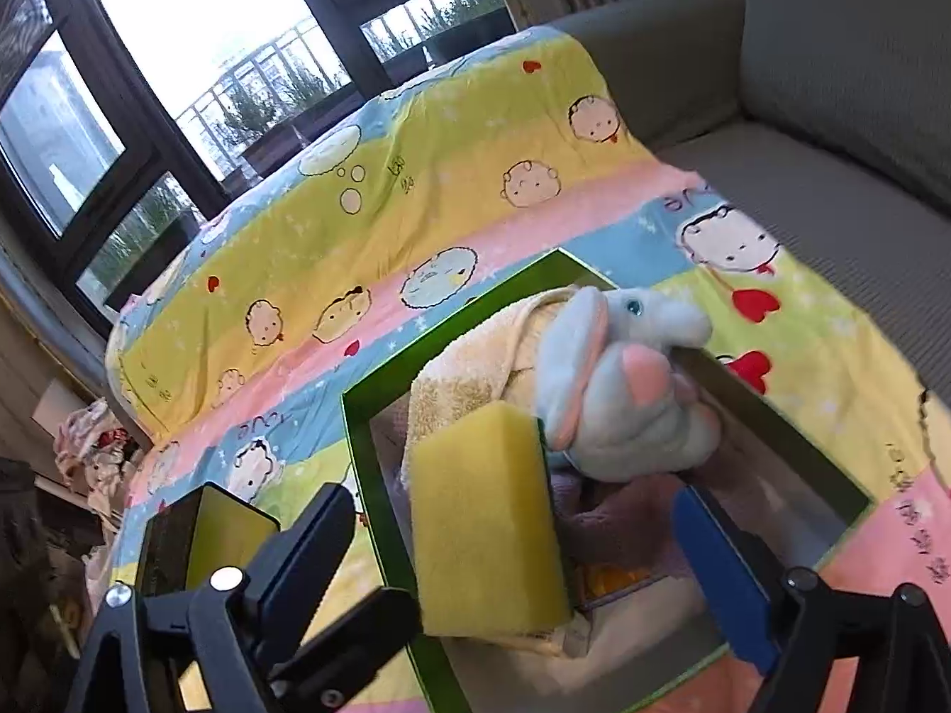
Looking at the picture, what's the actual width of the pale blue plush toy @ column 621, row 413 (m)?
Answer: Roughly 0.07 m.
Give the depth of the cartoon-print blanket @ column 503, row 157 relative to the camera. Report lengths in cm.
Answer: That's 52 cm.
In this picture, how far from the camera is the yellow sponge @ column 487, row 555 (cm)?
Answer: It's 15 cm away.
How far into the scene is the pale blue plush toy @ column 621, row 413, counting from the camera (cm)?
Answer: About 17 cm.
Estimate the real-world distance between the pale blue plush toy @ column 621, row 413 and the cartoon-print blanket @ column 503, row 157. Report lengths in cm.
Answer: Around 46 cm.
